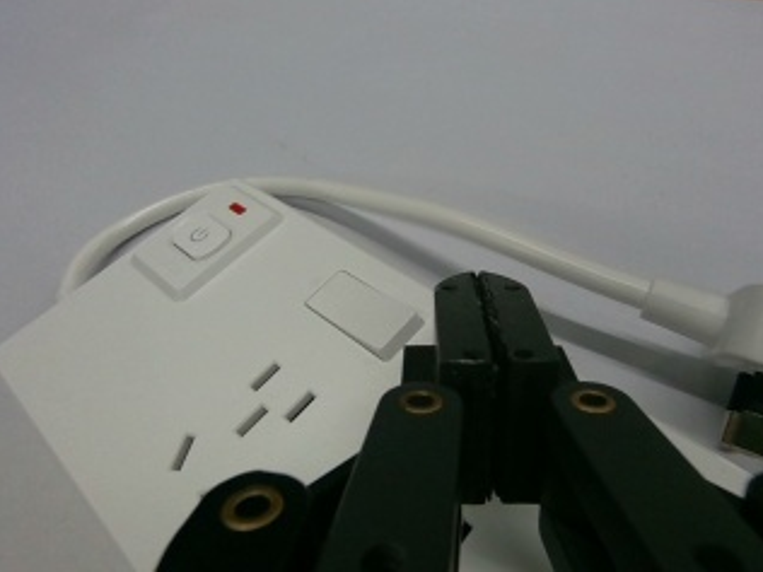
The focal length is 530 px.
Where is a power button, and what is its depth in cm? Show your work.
Location: (199, 232)
Edges: (184, 251), (215, 220)
Span in pixels = sqrt((215 - 184)**2 + (251 - 220)**2) = 44 px
True span ~ 1.2 cm
Depth = focal length * true span / span in pixels = 530 * 1.2 / 44 = 14.5 cm
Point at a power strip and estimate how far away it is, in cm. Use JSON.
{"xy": [206, 370], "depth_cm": 12.4}
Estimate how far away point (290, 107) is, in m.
0.241
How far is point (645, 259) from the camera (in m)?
0.160
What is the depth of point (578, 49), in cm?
24.1
